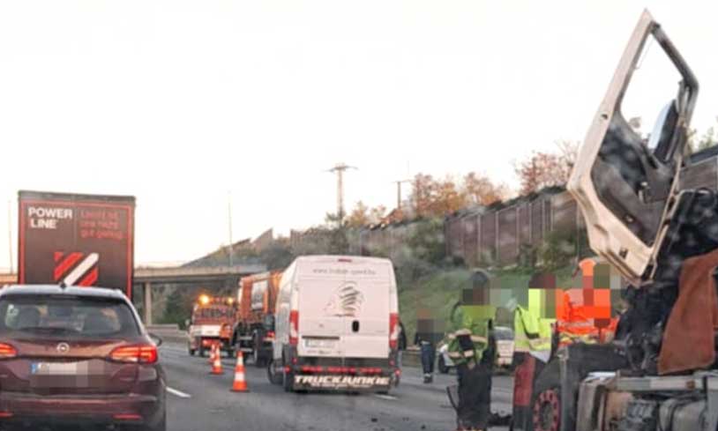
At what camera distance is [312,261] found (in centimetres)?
2206

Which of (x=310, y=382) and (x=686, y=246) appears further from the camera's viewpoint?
(x=310, y=382)

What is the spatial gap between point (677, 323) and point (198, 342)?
4023 cm

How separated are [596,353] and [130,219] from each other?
42.6 feet

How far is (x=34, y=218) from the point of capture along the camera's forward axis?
21097 mm

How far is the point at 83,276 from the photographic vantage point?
2116 cm

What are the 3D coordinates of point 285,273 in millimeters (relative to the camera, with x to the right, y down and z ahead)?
(-1408, 1113, 24902)

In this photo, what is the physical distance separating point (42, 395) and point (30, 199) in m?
10.6

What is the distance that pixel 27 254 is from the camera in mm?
20946

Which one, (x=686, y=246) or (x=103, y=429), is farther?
(x=103, y=429)

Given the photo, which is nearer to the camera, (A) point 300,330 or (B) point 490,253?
(A) point 300,330

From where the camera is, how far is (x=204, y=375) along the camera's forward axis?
2846cm

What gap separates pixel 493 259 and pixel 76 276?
26.7 ft

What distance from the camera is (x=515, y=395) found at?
1161cm

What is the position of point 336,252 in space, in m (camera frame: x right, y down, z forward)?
(-0.82, 1.35, 47.51)

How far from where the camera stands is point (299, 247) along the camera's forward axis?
2225 inches

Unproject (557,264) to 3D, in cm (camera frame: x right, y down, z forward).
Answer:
(230, 58, 1522)

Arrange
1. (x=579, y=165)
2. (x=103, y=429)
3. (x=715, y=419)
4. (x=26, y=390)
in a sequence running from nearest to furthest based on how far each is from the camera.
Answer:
(x=715, y=419) → (x=579, y=165) → (x=26, y=390) → (x=103, y=429)

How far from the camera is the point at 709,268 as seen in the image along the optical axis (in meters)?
7.61

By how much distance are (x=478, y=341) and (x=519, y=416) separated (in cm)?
153

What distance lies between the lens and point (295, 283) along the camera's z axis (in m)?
21.9

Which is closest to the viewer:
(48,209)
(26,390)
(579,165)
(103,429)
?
(579,165)

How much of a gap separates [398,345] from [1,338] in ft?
40.3
